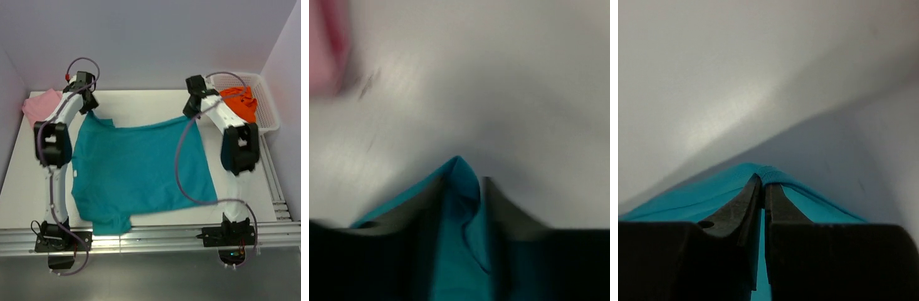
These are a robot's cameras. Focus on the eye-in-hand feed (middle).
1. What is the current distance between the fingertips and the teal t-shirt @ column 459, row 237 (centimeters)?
6.4
